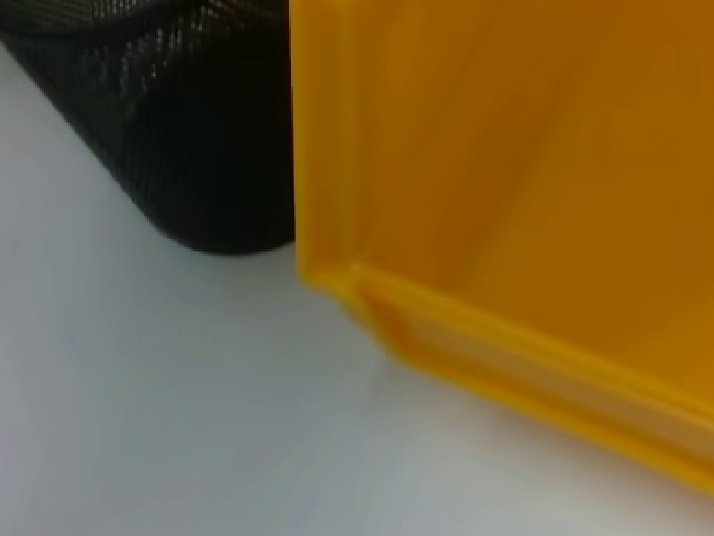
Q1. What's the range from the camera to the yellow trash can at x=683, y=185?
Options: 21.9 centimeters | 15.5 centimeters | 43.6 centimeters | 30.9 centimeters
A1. 30.9 centimeters

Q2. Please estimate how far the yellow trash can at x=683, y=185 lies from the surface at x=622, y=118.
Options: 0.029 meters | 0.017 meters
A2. 0.029 meters

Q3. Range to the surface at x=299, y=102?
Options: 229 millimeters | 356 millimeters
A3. 229 millimeters

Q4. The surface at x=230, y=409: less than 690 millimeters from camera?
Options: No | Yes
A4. Yes

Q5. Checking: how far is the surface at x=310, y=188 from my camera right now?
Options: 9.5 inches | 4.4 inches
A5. 9.5 inches

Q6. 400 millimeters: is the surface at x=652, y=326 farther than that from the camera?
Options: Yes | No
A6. No

